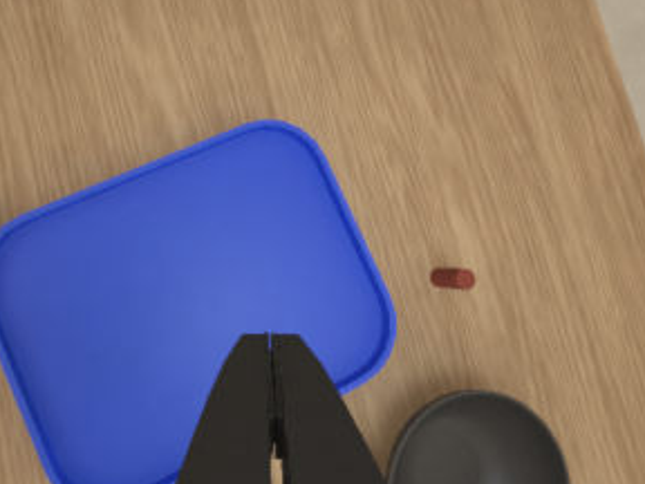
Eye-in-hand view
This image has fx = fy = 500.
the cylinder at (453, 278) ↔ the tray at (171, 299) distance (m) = 0.240
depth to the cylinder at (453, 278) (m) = 0.458
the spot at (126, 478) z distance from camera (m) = 0.399
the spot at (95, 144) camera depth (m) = 0.397
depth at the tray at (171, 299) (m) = 0.413
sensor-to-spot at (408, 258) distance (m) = 0.489
